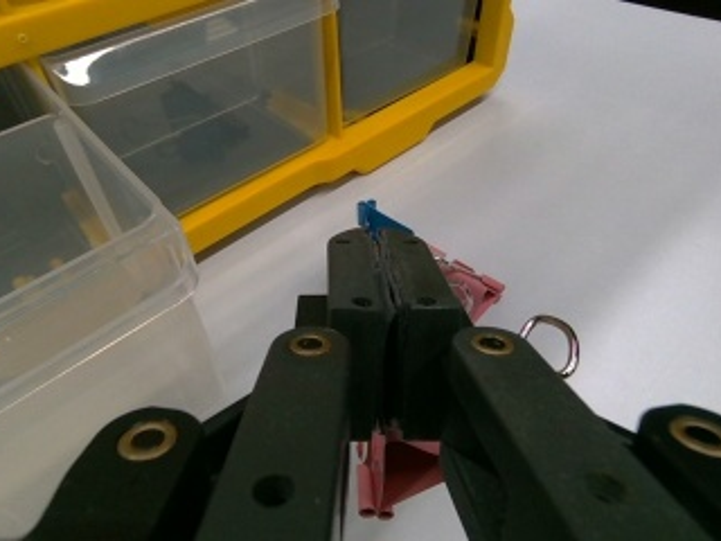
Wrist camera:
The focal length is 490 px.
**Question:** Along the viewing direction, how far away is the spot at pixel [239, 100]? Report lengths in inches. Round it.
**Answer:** 8 inches

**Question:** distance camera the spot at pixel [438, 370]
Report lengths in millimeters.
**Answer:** 85 millimeters

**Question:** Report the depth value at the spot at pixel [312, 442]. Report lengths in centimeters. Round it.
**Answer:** 6 centimeters

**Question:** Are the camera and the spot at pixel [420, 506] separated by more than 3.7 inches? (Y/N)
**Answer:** Y

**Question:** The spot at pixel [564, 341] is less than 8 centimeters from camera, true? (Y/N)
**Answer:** N

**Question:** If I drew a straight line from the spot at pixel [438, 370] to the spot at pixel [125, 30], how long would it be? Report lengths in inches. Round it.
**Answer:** 6 inches

